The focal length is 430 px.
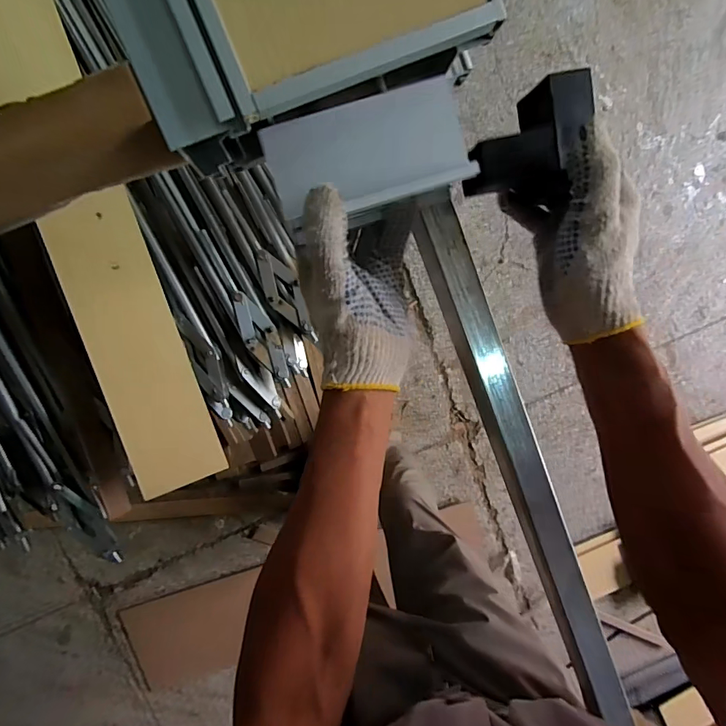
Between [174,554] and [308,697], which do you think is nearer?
[308,697]

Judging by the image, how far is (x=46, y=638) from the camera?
1347mm

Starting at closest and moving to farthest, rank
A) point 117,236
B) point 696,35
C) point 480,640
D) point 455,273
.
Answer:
point 455,273 < point 480,640 < point 117,236 < point 696,35

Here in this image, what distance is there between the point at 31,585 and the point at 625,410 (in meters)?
1.687

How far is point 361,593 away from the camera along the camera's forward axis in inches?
12.46

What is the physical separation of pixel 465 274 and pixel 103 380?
2.223ft

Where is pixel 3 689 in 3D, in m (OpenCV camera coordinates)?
(-1.117, 1.014, 1.334)

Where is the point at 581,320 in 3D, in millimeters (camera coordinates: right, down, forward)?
(157, -30, 308)

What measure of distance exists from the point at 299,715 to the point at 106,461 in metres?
0.741

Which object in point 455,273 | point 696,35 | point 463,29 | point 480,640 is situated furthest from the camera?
point 696,35

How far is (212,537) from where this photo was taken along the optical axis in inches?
52.46

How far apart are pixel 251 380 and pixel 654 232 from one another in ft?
4.204

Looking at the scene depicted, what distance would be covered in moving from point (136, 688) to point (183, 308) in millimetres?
1294

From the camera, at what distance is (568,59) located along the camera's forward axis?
1.245 meters

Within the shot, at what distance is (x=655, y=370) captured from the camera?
300mm

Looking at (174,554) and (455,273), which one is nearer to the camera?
(455,273)

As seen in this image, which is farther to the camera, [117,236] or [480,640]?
[117,236]

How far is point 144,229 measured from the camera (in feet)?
2.745

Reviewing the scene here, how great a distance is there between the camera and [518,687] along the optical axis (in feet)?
1.660

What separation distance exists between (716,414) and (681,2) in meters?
1.262

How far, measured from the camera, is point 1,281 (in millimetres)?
818

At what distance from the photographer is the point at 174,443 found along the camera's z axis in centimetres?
78.6

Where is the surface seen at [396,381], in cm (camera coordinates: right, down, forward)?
(2.5, 1.4, 32.1)
